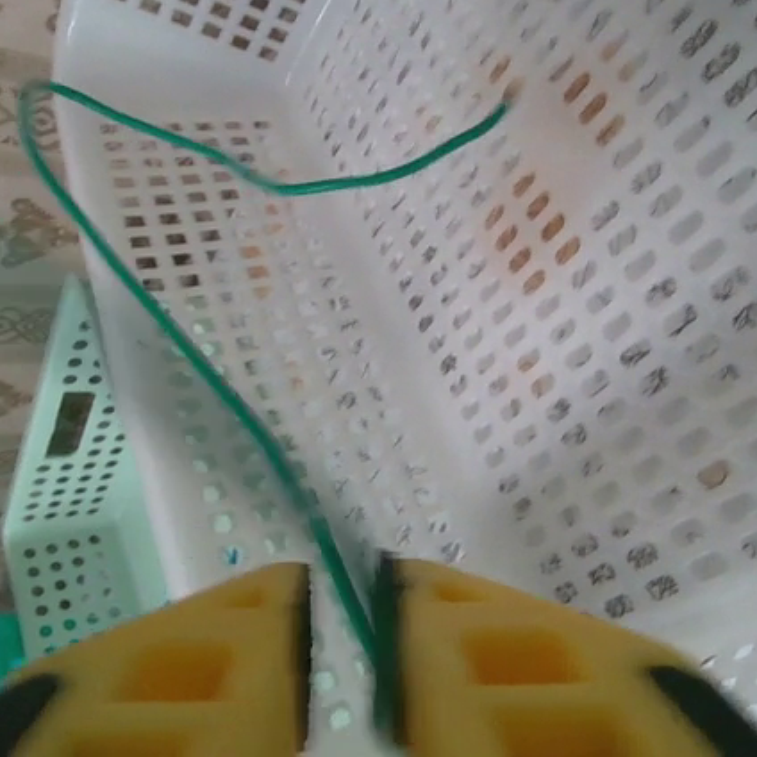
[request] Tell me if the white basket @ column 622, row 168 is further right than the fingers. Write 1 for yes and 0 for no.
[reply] 1
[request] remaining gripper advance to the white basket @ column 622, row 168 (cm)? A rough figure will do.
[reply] 13cm.
